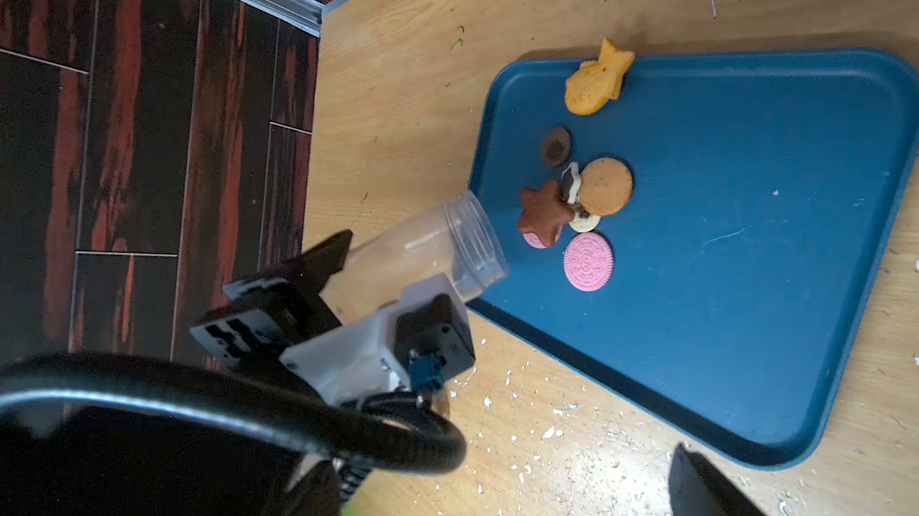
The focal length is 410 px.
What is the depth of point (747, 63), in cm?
25.1
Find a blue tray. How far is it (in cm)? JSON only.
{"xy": [760, 264], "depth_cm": 24.2}
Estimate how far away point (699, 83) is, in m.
0.271
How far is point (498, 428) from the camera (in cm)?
37.7
